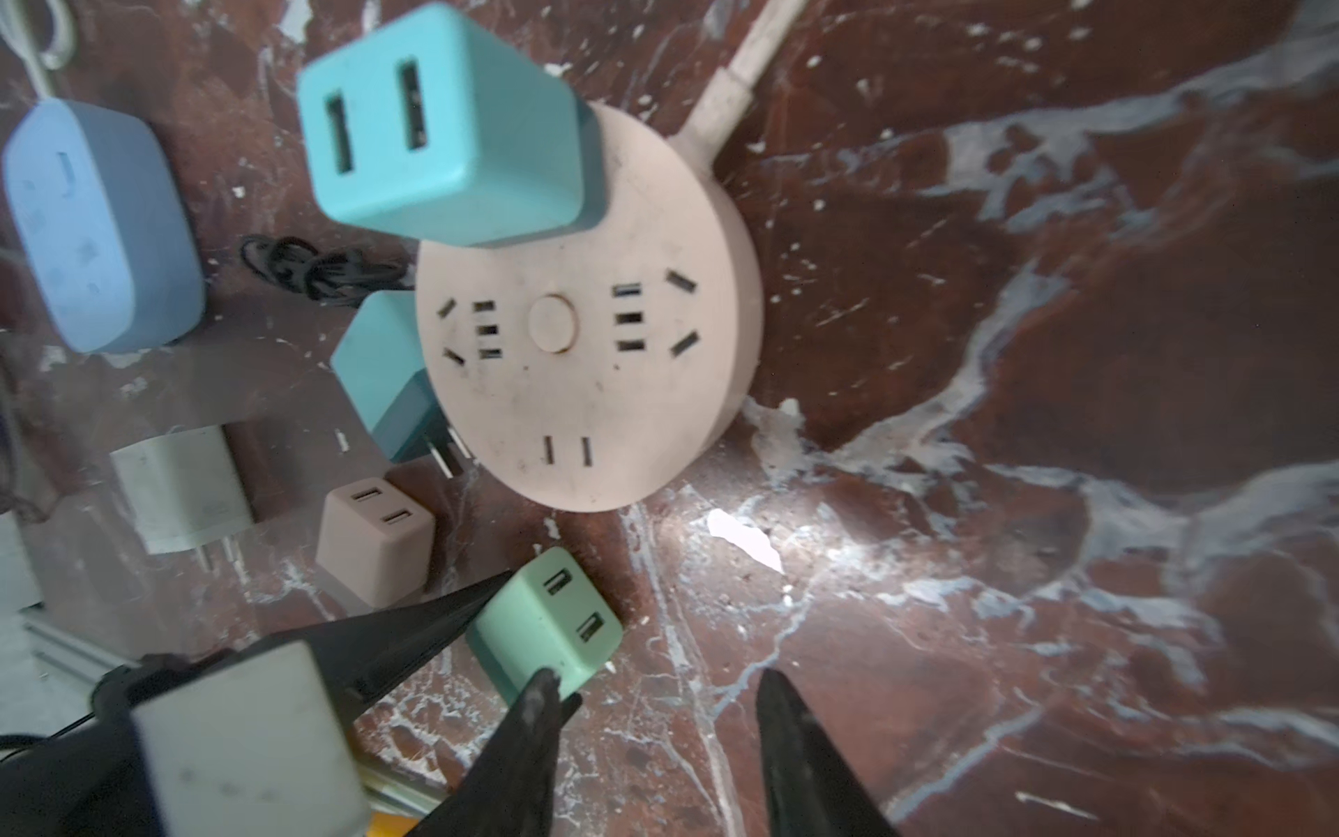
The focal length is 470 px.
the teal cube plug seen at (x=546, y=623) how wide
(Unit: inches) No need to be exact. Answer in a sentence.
I'd estimate 2 inches.

